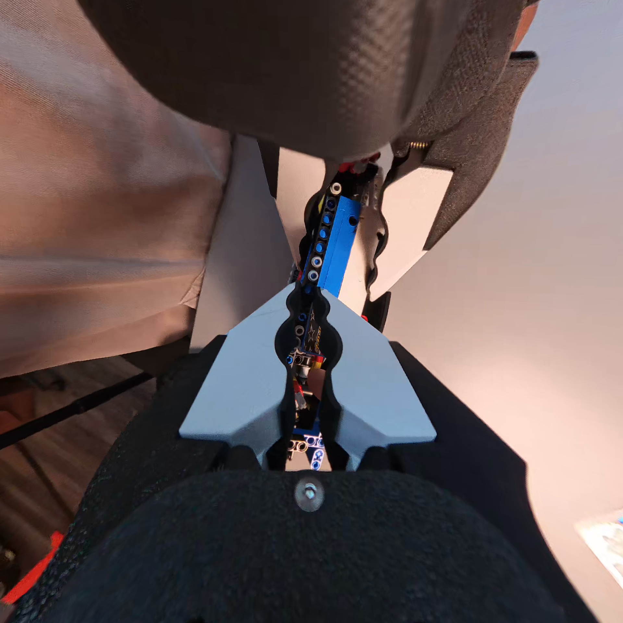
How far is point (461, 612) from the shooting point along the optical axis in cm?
3.7

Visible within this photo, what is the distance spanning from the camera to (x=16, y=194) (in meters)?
0.157

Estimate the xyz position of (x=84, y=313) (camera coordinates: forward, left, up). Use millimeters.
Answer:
(233, 202, -2)

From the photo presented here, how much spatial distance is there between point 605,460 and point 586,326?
4.69 inches

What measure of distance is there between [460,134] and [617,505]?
34.4 centimetres

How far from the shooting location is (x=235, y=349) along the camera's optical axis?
8.9cm

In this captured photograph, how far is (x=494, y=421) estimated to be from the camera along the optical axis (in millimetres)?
248

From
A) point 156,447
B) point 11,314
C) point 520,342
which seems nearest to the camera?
point 156,447

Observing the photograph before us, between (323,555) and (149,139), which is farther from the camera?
(149,139)

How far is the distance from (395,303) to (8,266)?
0.976ft

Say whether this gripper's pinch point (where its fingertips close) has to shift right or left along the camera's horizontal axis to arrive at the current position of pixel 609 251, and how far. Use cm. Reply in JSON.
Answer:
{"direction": "right", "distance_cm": 23.5}

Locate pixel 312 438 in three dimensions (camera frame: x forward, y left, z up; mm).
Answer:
(155, -1, -75)

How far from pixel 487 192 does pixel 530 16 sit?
15.6 cm

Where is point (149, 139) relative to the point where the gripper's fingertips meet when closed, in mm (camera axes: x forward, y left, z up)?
(52, 127, 121)

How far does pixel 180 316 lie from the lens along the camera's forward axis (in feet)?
1.150

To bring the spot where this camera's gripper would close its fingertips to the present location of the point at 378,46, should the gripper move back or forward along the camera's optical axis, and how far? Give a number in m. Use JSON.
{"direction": "back", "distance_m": 0.121}

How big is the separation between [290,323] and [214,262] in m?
0.245

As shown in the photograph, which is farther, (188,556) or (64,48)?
(64,48)

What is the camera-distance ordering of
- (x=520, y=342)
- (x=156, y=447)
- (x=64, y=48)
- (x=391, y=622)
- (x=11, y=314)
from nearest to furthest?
(x=391, y=622) → (x=156, y=447) → (x=64, y=48) → (x=11, y=314) → (x=520, y=342)

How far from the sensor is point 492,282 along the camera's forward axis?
9.16 inches

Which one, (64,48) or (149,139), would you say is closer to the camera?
(64,48)

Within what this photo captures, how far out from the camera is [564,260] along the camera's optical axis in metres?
0.215

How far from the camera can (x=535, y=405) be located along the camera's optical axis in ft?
0.775

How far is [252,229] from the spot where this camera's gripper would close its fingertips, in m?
0.174

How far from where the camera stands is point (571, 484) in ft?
0.776

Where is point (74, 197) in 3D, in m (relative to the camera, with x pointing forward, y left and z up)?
(0.180, 0.163, 0.078)

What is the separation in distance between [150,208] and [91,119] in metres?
0.067
